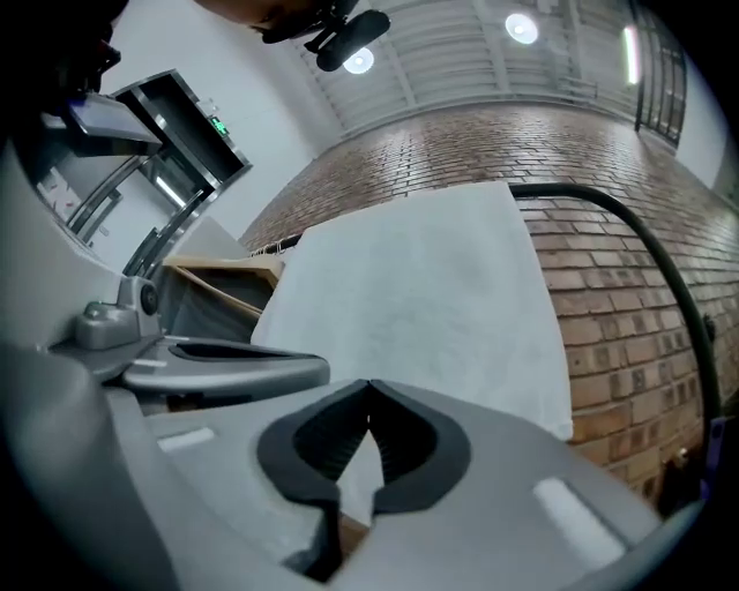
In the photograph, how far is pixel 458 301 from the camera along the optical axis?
0.156m

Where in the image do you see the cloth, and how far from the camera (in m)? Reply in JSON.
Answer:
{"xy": [428, 299], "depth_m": 0.171}

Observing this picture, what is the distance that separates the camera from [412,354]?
151 mm

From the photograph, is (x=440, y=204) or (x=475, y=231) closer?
(x=475, y=231)

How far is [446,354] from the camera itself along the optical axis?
0.455 feet

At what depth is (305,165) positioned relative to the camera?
2.302 meters

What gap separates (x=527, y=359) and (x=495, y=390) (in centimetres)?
3.6

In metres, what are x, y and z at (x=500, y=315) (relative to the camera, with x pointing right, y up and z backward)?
(0.115, -0.019, -0.133)

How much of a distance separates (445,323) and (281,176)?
276.6 cm

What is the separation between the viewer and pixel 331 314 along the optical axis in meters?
0.212

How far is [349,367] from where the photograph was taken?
0.168m

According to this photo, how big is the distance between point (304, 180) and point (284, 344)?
6.900 feet

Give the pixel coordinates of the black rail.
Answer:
(657, 249)

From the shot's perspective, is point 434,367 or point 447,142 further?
point 447,142

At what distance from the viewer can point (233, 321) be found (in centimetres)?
31.2

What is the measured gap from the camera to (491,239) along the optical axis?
17.2 centimetres

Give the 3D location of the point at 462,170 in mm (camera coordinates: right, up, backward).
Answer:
(431, 583, -659)

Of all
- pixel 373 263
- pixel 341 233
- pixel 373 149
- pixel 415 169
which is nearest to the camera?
pixel 373 263

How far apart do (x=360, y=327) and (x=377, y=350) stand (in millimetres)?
33
